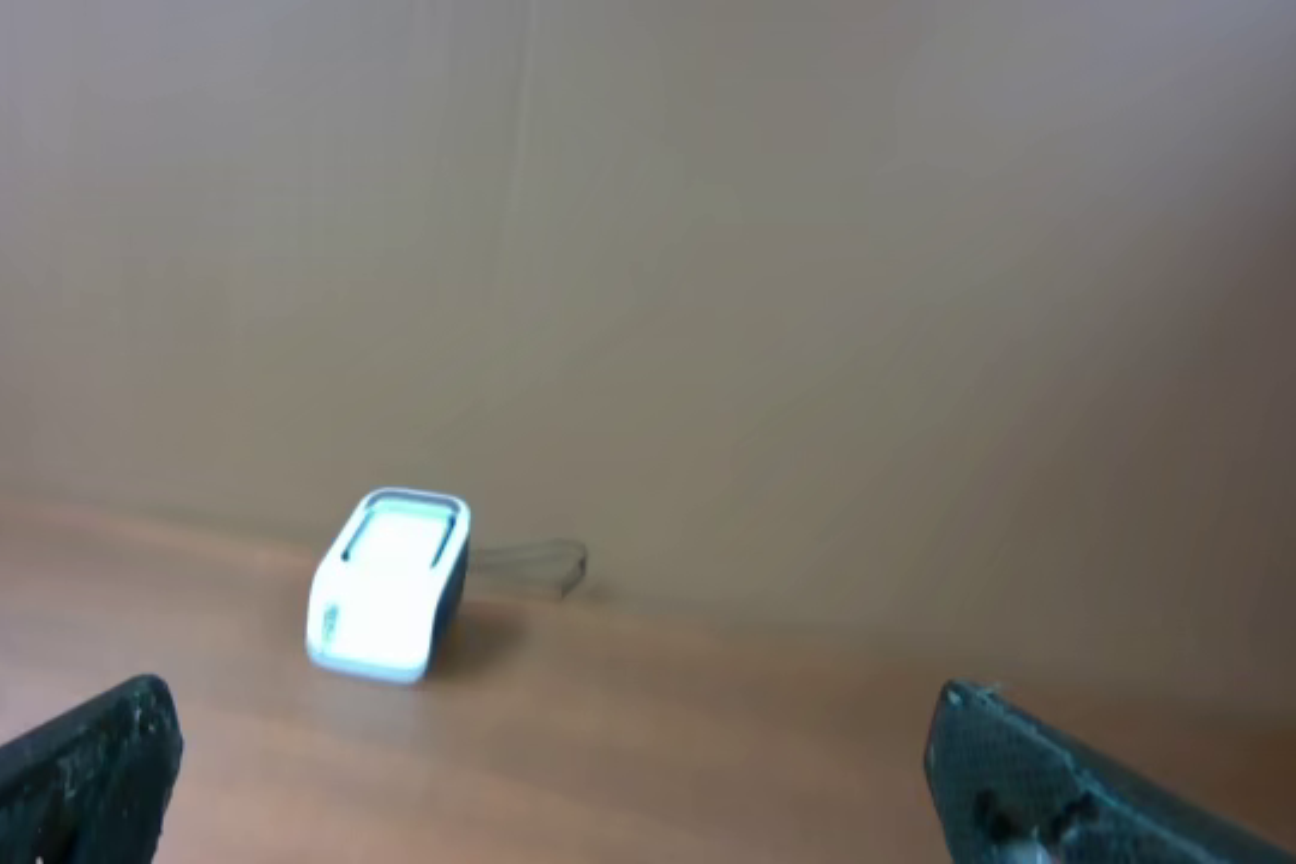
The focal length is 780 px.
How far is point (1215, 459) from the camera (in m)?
0.55
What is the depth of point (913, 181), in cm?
55.6
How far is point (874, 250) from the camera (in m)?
0.57
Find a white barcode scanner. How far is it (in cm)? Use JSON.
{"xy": [387, 584], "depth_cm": 53.2}
